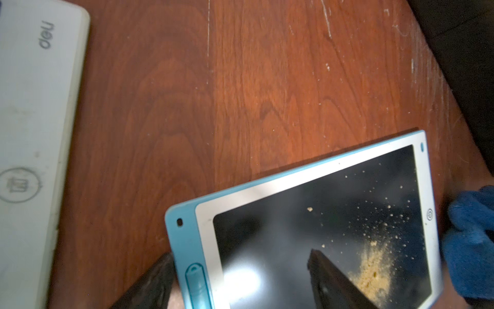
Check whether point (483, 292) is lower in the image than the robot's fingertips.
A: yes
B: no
A
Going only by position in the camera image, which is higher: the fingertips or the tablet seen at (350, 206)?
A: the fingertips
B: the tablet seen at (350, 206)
B
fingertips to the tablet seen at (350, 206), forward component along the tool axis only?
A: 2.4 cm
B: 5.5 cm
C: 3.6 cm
B
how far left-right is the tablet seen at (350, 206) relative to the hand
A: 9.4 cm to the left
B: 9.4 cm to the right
B
